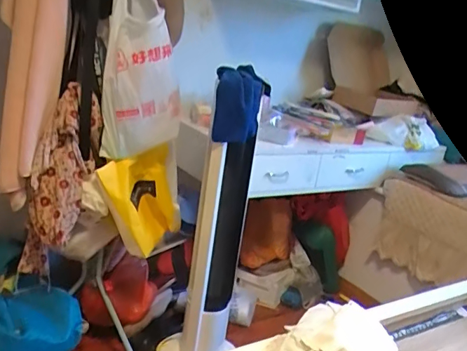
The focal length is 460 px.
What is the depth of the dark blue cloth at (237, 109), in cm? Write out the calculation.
Opposite edges: (241, 65), (241, 143)
Actual size ~ 24.3 cm
Apparent size = 143 - 65 = 78 px
Distance = focal length * actual size / apparent size = 460 * 24.3 / 78 = 143.3 cm
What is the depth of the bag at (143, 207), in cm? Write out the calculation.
Opposite edges: (114, 160), (146, 258)
Actual size ~ 32.6 cm
Apparent size = sqrt((146 - 114)**2 + (258 - 160)**2) = 103 px
Distance = focal length * actual size / apparent size = 460 * 32.6 / 103 = 145.6 cm
